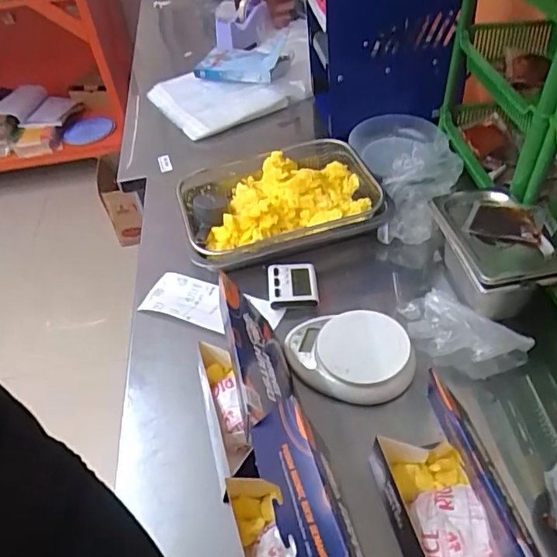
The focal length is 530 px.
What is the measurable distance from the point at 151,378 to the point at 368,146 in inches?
22.71

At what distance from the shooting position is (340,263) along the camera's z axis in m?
0.827

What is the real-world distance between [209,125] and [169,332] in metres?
0.543

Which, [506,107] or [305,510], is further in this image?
[506,107]

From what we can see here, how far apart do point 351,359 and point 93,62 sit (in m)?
2.217

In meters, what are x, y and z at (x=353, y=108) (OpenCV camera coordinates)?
(0.132, -0.298, 0.928)

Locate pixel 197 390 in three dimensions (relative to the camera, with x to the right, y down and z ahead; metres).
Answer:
(-0.099, 0.136, 0.643)

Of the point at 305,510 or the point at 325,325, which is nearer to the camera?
the point at 305,510

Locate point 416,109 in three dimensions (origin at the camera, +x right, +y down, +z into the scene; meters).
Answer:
(0.244, -0.300, 0.938)

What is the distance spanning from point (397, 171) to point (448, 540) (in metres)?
0.542

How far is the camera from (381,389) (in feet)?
1.958

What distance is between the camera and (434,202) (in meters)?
0.696

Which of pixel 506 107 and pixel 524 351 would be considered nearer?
pixel 524 351

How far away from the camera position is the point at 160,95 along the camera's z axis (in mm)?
1206

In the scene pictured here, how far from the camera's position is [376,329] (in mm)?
637

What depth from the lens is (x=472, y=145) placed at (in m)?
0.864

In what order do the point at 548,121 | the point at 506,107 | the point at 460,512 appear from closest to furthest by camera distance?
the point at 460,512 < the point at 548,121 < the point at 506,107

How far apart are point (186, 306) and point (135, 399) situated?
0.151 metres

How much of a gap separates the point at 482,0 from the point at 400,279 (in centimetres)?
54.6

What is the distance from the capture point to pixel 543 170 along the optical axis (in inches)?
25.56

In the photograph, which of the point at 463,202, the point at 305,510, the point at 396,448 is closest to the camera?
the point at 305,510

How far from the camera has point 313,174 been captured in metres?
0.819

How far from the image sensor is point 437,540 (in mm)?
461
